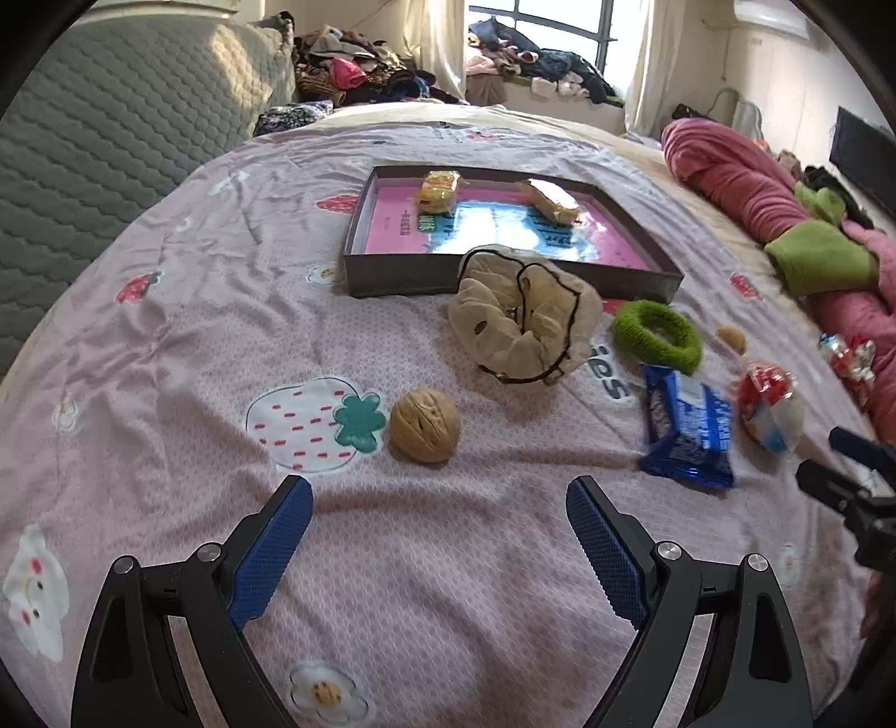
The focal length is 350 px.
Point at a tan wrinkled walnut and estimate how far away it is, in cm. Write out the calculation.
Position in the image: (424, 420)
Edges: (416, 460), (433, 389)
Span in the image = sqrt((433 - 416)**2 + (460 - 389)**2) = 73 px
Physical span ~ 3.4 cm
Distance from the camera = focal length * physical span / span in the image = 350 * 3.4 / 73 = 16.3 cm
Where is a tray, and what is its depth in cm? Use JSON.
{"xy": [502, 218], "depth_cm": 34.4}
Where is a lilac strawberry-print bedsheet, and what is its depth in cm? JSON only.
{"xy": [210, 360], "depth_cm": 18.8}
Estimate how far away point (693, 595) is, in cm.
5.0
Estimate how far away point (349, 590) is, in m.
0.12
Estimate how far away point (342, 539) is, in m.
0.13
